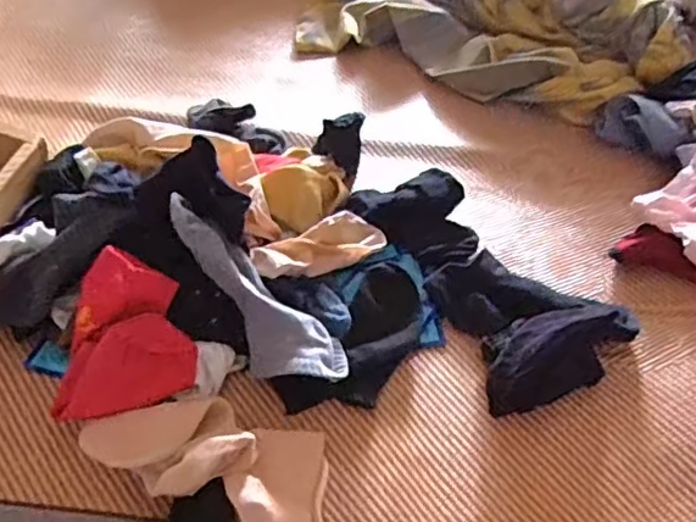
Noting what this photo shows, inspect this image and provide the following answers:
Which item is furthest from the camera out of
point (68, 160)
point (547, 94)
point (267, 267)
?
point (547, 94)

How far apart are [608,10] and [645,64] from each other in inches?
3.12

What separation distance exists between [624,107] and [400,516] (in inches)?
20.34

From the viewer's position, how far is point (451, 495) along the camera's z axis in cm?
49.8

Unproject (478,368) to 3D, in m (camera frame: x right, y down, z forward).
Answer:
(0.108, 0.090, 0.561)

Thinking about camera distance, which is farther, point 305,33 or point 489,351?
point 305,33

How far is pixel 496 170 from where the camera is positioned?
2.450 feet

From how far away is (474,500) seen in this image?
49.6cm

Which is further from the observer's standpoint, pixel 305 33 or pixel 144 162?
pixel 305 33

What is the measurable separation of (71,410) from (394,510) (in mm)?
245

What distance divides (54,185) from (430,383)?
0.378m

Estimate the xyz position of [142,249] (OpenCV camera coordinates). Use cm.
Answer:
(-16.6, -0.9, 55.9)

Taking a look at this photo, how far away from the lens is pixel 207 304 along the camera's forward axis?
56.1 centimetres

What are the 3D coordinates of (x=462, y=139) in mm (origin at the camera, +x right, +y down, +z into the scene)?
(133, -140, 784)

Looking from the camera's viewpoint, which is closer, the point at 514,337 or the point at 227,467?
the point at 227,467

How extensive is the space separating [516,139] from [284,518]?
0.495 meters

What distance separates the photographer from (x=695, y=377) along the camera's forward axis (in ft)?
1.837

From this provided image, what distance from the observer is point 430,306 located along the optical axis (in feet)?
1.964

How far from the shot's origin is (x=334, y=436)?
52.5 centimetres

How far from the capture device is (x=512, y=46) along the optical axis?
825 millimetres

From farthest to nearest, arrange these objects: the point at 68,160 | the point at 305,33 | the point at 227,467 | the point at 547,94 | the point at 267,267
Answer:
the point at 305,33 → the point at 547,94 → the point at 68,160 → the point at 267,267 → the point at 227,467

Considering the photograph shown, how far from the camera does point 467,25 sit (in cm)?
92.5

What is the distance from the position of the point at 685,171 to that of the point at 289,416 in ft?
1.524
